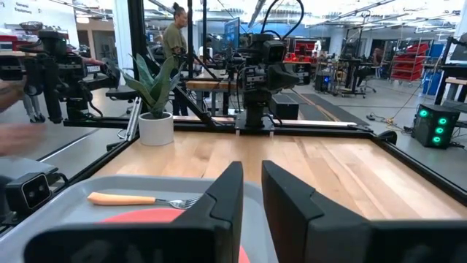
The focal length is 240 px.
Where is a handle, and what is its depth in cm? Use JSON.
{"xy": [103, 199], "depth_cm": 39.4}
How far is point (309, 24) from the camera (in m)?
4.876
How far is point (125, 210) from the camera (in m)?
0.384
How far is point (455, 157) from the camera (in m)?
2.626
